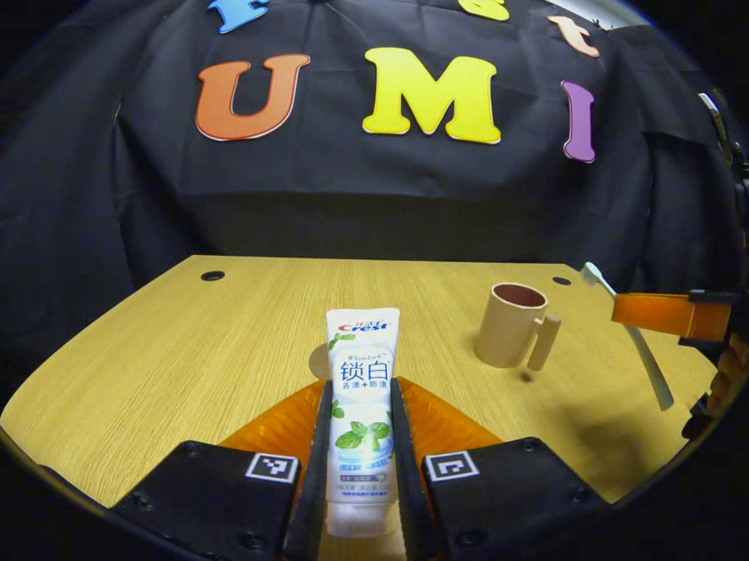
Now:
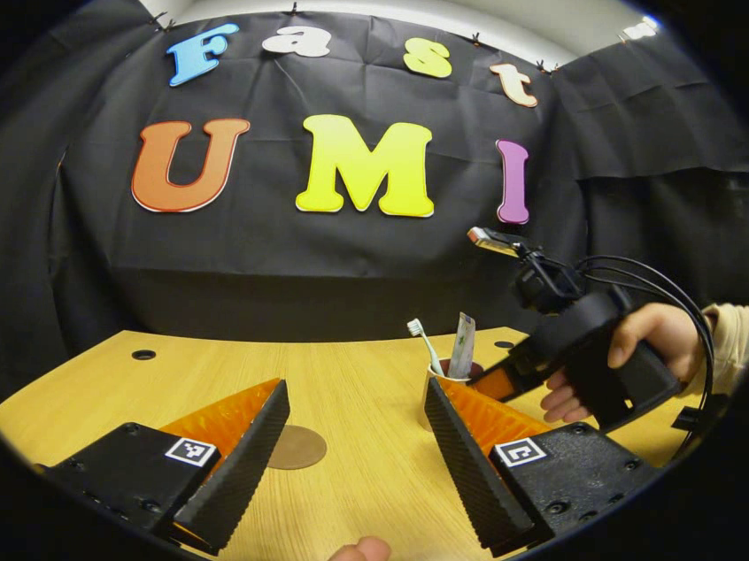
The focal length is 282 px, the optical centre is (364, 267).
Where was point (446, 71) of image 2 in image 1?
[504, 15]
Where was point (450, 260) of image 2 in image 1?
[516, 187]
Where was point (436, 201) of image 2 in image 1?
[503, 130]
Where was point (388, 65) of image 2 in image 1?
[443, 7]
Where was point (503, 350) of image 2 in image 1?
[560, 286]
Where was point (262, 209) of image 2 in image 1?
[329, 132]
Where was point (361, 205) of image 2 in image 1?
[428, 129]
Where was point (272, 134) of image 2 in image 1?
[334, 65]
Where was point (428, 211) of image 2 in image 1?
[496, 138]
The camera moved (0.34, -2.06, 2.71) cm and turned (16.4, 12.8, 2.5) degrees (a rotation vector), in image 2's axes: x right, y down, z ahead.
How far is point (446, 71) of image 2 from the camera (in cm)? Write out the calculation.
In image 1: (504, 15)
Lens distortion: too large to triangulate
Depth by eye ≈ 70.8 cm
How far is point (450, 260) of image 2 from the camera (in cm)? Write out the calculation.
In image 1: (516, 187)
Lens distortion: too large to triangulate
Depth by eye ≈ 71.0 cm
